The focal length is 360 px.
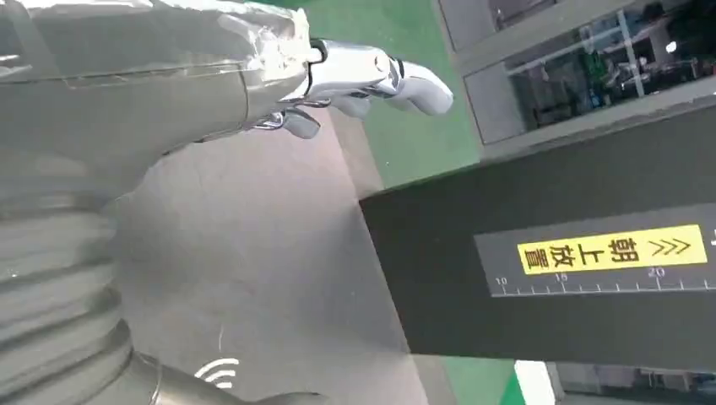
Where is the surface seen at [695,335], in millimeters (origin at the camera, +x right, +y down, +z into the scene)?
(168, 66, 181)

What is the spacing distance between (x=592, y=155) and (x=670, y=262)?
0.065 meters

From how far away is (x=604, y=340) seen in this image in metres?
0.207

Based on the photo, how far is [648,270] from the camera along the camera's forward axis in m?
0.185

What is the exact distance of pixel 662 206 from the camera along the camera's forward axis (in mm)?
176

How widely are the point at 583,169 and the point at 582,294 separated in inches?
2.91

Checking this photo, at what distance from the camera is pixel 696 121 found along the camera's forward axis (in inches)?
6.34

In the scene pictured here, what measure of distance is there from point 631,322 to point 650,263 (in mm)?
37

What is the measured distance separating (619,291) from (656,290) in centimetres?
1.6

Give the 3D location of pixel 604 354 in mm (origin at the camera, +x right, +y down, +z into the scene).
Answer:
(141, 88, 209)

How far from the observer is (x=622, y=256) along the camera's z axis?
0.627 feet

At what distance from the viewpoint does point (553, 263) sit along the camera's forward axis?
8.40 inches

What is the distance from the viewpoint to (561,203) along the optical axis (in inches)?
7.98

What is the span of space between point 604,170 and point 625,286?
0.065 m

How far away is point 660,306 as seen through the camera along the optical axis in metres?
0.187

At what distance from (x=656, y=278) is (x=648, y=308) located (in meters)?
0.018

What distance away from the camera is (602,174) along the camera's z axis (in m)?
0.187

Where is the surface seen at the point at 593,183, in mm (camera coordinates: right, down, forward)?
(122, -11, 191)
